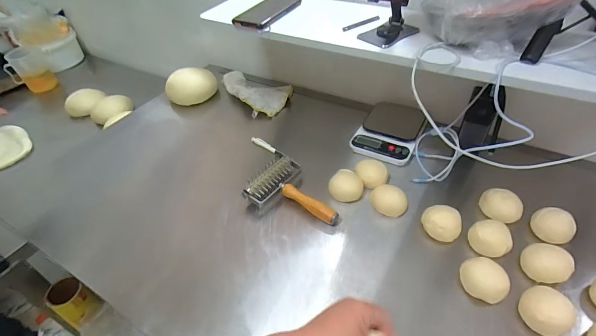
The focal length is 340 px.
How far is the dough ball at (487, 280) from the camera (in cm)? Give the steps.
Endpoints: (459, 279), (510, 280)
Actual span ≈ 7.4 cm
Span in pixels = √((510 − 459)² + (280 − 279)²) = 51 px
Distance = focal length × actual span / span in pixels = 340 × 7.4 / 51 = 49.3 cm
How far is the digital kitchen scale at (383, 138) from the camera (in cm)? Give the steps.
Endpoints: (352, 136), (412, 155)
Actual span ≈ 14.0 cm
Span in pixels = √((412 − 352)² + (155 − 136)²) = 63 px
Distance = focal length × actual span / span in pixels = 340 × 14.0 / 63 = 75.6 cm
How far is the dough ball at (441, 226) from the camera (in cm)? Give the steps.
Endpoints: (421, 222), (462, 222)
Actual span ≈ 7.1 cm
Span in pixels = 462 − 421 = 41 px
Distance = focal length × actual span / span in pixels = 340 × 7.1 / 41 = 58.9 cm
